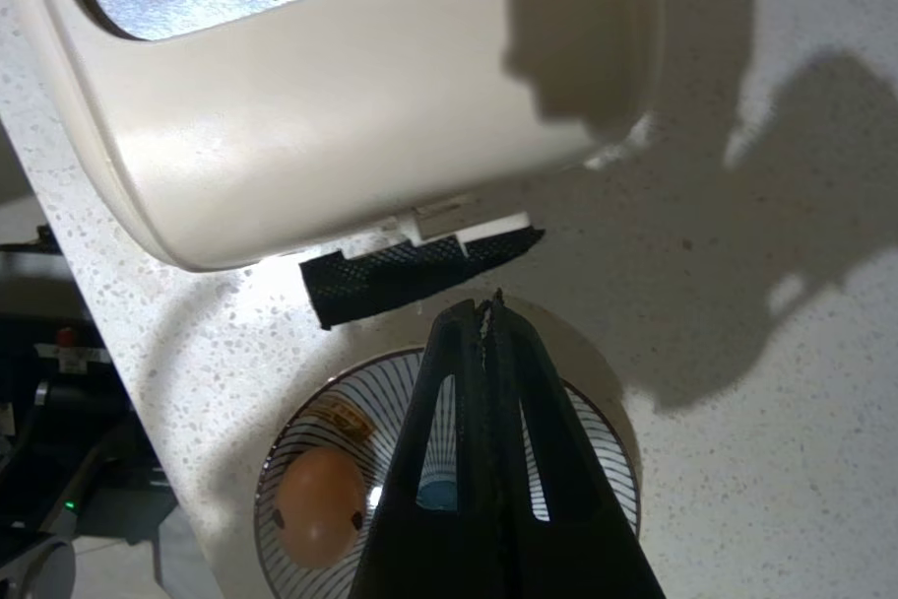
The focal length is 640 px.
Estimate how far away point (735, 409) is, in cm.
31.3
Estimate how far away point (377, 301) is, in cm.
15.6
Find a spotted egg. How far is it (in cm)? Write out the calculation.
Position in the image: (318, 507)
Edges: (320, 446), (320, 568)
Size in pixels = 568 - 446 = 122 px
Actual size ≈ 5.5 cm
Depth = focal length × actual size / size in pixels = 640 × 5.5 / 122 = 28.9 cm
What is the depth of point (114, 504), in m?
1.059
